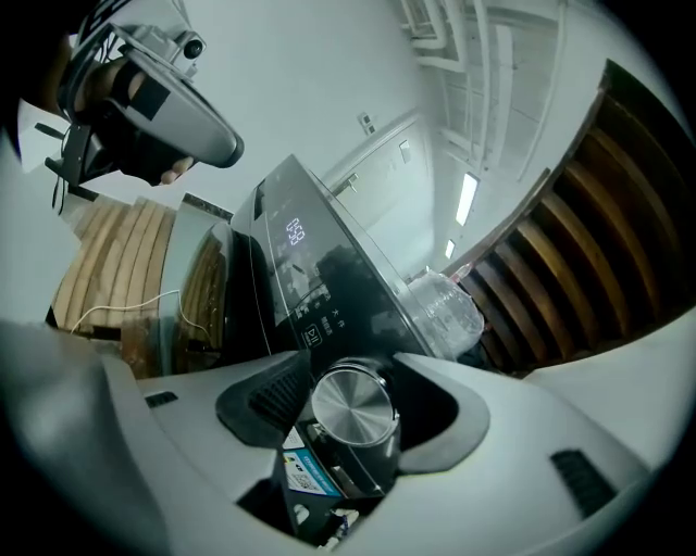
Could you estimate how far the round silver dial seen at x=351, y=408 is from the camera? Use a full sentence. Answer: The round silver dial seen at x=351, y=408 sits 0.3 feet from the camera.
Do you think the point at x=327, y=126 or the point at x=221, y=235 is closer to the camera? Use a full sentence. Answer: Checking the point at x=327, y=126 against the point at x=221, y=235, the one with less depth is the point at x=221, y=235.
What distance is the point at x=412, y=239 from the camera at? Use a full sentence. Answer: The distance from the camera to the point at x=412, y=239 is 11.1 feet.
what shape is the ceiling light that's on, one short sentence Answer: It's a long, thin rectangle.
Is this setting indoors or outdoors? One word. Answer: Indoors
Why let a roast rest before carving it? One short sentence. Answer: Resting helps the meat hold onto its juices when it's cut.
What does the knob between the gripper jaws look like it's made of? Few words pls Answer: Brushed metal, or a metallic finish
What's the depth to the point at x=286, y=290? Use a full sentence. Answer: In this image, the depth of the point at x=286, y=290 is roughly 0.5 feet.
